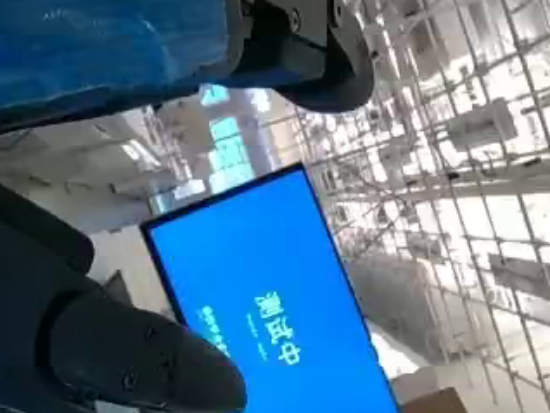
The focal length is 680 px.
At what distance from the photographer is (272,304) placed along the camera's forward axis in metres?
1.43

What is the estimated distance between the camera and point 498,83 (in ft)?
14.95

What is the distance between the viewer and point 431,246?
225.94 inches

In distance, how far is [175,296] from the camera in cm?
139.3

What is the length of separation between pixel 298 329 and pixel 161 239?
34.2cm

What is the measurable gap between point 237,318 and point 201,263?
137mm

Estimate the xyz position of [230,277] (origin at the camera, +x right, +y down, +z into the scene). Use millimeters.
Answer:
(-93, 148, 1418)

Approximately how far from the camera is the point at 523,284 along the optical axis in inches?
194.42

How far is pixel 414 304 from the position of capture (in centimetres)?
581.3

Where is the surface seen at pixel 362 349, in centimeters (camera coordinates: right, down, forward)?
(18.3, 30.4, 144.9)

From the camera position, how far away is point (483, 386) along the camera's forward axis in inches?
212.63

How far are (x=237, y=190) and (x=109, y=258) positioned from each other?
30.6 cm

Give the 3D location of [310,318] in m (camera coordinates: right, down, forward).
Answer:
(0.073, 0.237, 1.438)

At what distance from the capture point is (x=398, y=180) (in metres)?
5.88

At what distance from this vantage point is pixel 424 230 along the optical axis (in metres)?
5.82
